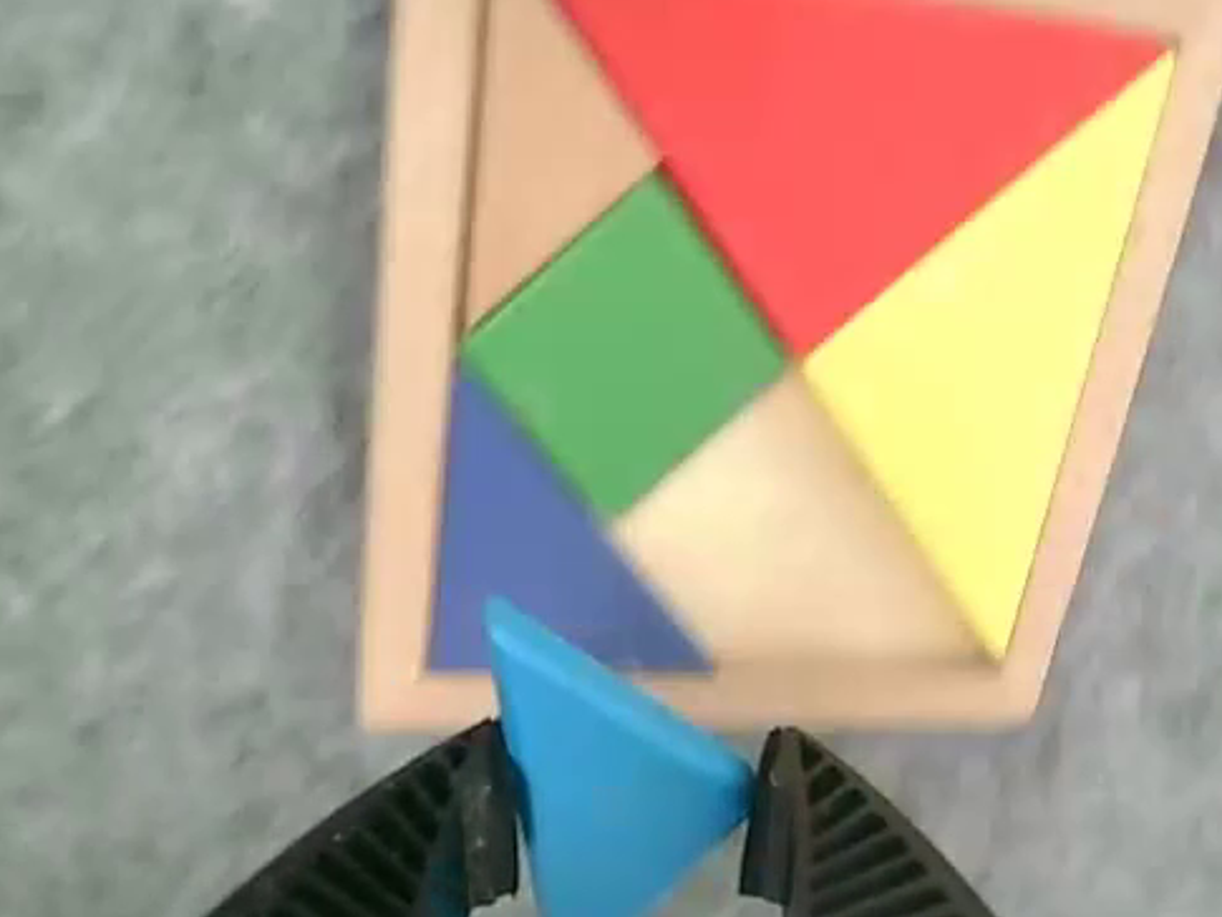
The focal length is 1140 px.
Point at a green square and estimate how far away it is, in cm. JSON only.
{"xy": [623, 356], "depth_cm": 17.4}
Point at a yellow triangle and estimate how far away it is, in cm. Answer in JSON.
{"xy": [953, 381], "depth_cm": 19.3}
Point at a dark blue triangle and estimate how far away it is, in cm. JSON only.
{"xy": [522, 540], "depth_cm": 18.3}
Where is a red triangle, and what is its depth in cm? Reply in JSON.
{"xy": [830, 119], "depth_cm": 16.8}
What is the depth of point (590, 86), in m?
0.159
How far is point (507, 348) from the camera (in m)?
0.168
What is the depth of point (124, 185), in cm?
15.2
